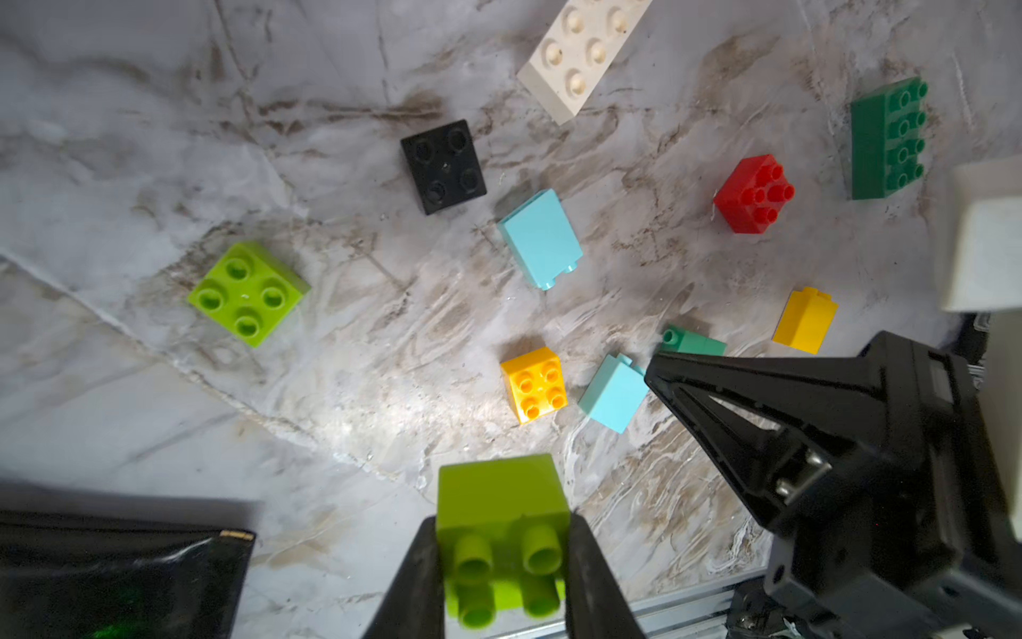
Turn this picture upside down. Is the light blue brick @ (537, 231) then on the right or left of the green brick @ (250, 291)? left
Suppose a depth sensor read the yellow brick @ (807, 318) as exactly as far away as the green brick @ (250, 291), and the reading for the green brick @ (250, 291) was accurate. Was the reading for the yellow brick @ (807, 318) too high or too low? too low
Which direction, right or left, must x grow across the image so that the green brick @ (250, 291) gets a larger x than the light blue brick @ (537, 231)? left
If the camera may only move in a straight line, which of the yellow brick @ (807, 318) or the green brick @ (250, 291) is the longer trip to bump? the yellow brick
